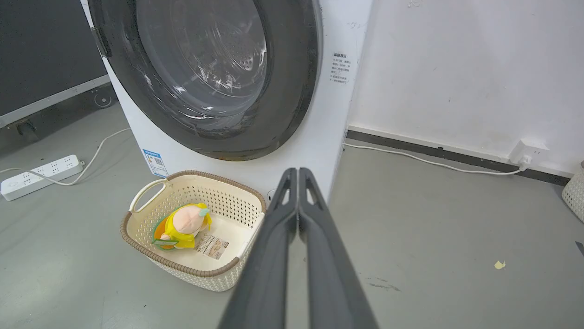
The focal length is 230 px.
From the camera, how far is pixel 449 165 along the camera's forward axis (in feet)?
3.082

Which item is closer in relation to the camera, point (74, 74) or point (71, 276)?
point (71, 276)

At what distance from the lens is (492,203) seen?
0.791 m

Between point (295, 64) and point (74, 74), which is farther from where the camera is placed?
point (74, 74)

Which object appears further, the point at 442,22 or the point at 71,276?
the point at 442,22

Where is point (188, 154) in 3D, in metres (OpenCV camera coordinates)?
(-0.293, -0.028, 0.647)

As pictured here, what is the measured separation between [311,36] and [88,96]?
1412 mm

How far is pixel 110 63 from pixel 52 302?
0.570 metres

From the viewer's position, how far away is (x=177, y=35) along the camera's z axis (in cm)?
47.6

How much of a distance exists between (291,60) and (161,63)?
34.5cm

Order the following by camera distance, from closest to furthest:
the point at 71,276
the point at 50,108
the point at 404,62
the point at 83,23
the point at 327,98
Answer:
the point at 327,98 → the point at 71,276 → the point at 404,62 → the point at 83,23 → the point at 50,108

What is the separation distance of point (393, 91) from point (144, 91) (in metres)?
0.823

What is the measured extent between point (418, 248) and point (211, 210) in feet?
2.023

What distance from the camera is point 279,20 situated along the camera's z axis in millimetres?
324

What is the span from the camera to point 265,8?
32.4 centimetres

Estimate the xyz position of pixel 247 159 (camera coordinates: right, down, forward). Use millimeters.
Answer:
(-101, -13, 516)

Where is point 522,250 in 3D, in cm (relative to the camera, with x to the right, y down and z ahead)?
(68.7, 25.7, 64.9)

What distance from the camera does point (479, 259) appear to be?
24.74 inches

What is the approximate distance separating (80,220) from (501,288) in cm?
120.3

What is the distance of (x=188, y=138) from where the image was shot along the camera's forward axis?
1.760 feet

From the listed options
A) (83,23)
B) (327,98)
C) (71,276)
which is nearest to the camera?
(327,98)

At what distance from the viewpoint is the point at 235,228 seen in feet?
2.186

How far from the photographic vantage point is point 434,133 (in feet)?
3.021
